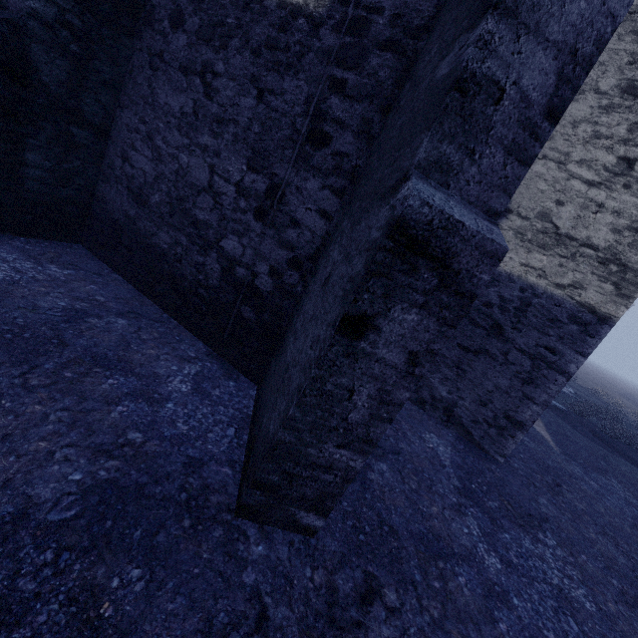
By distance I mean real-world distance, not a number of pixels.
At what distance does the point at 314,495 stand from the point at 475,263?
1.77m

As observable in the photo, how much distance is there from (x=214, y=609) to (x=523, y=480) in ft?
15.6

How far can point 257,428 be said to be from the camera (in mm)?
2645

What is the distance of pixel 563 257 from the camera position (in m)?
4.35

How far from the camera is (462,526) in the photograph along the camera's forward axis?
3152mm

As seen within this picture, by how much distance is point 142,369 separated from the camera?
10.0ft

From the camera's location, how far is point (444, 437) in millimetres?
4781

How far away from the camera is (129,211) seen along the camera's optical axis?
4426 millimetres

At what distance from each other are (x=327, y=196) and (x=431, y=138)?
5.62 feet

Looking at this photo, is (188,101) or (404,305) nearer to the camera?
(404,305)

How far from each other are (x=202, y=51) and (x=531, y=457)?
785 cm

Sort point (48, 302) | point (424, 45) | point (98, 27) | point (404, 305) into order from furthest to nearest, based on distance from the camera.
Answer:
point (98, 27), point (48, 302), point (424, 45), point (404, 305)

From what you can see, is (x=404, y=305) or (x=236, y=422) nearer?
(x=404, y=305)

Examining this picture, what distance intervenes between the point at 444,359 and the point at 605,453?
7067mm

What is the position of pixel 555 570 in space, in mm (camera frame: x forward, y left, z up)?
(3213, -2385, -2535)

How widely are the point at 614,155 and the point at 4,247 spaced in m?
7.67

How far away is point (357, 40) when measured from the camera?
294cm

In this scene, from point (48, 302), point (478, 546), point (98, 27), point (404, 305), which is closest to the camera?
point (404, 305)

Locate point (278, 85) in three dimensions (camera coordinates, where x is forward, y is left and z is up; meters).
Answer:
(3.31, 0.42, 2.43)

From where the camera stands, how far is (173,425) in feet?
8.64

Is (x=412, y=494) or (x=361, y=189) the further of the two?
(x=412, y=494)

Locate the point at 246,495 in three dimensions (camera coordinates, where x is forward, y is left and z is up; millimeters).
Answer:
(2105, 477, -1168)

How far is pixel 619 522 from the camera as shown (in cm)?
493
